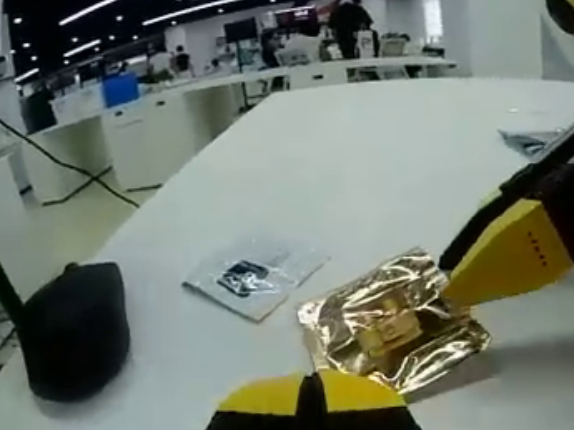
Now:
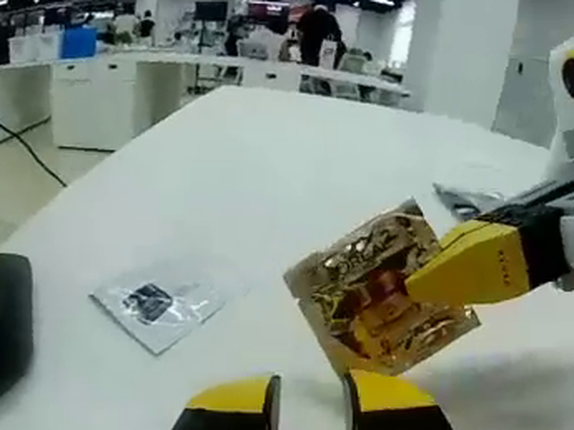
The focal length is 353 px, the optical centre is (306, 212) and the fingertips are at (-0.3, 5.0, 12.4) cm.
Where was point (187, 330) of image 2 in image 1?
[285, 295]
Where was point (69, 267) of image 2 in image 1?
[158, 265]
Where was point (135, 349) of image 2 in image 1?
[235, 321]
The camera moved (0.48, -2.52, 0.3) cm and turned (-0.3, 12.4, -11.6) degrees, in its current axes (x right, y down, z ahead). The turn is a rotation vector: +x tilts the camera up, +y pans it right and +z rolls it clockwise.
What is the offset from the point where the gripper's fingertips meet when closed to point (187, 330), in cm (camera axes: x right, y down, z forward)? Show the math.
Same point in image 1: (285, 295)
Lens distortion: too large to triangulate
Depth: about 16.1 cm
Right of the camera: about -5.9 cm
Down from the camera: about 5.8 cm
Offset = (right, down, depth) - fingertips = (-5.9, 5.8, 16.1) - (-0.3, 5.0, 12.4) = (-5.6, 0.8, 3.7) cm
Between the fingers? no
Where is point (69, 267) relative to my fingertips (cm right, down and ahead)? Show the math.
Same point in image 1: (158, 265)
Lens distortion: too large to triangulate
Depth: about 18.1 cm
Right of the camera: about -14.8 cm
Down from the camera: about 3.4 cm
Offset = (right, down, depth) - fingertips = (-14.8, 3.4, 18.1) - (-0.3, 5.0, 12.4) = (-14.5, -1.6, 5.7) cm
Between the fingers? no
